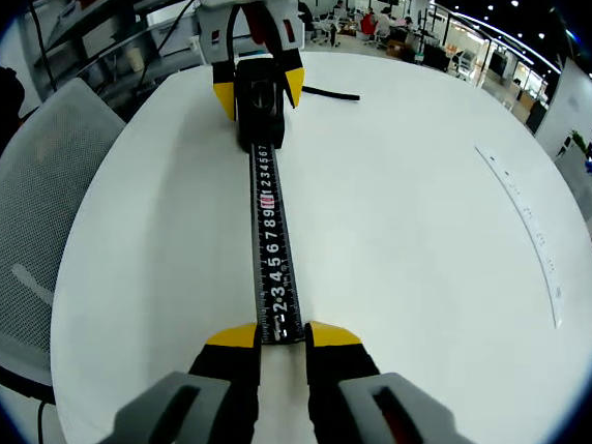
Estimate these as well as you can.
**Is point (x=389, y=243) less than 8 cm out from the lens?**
No

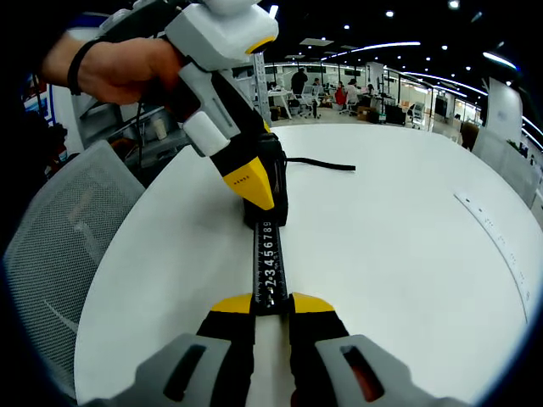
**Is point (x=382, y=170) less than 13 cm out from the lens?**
No

